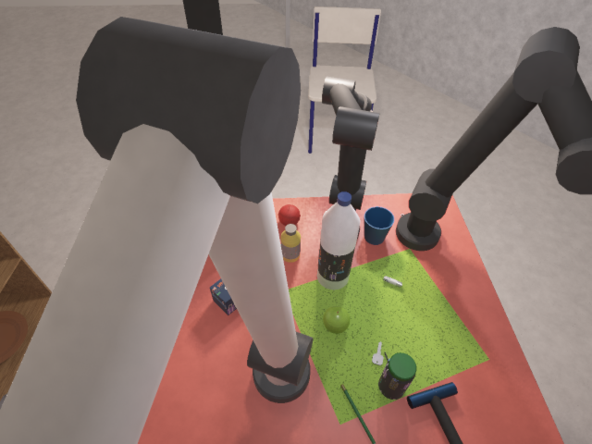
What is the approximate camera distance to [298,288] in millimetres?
1083

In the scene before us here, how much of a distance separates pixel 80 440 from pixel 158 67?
199 millimetres

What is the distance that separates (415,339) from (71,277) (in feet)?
3.003

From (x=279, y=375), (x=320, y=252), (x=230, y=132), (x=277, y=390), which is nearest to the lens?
(x=230, y=132)

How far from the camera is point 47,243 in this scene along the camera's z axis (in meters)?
2.353

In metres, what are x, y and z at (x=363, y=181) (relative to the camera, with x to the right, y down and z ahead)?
(0.175, -0.105, 1.054)

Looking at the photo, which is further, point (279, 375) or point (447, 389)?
point (447, 389)

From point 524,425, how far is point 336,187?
0.677 m

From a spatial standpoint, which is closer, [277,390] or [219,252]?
[219,252]

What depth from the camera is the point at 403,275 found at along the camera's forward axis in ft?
3.655

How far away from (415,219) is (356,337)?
36.8cm

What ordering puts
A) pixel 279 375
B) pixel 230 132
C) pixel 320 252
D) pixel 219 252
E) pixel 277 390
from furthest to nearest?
pixel 320 252, pixel 277 390, pixel 279 375, pixel 219 252, pixel 230 132

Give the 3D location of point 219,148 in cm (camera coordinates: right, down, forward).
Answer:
(-4.2, -4.1, 22.2)

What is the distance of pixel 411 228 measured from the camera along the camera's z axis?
1.158 m

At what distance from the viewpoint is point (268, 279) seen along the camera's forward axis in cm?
44.0

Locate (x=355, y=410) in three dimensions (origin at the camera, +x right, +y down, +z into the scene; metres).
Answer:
(0.129, 0.408, 0.874)

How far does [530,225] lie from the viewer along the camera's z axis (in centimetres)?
249.5

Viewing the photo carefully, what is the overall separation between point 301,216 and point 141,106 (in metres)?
1.029

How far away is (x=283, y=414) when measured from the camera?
874mm

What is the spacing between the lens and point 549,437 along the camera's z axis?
0.852 meters

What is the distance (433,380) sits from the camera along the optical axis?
926 millimetres
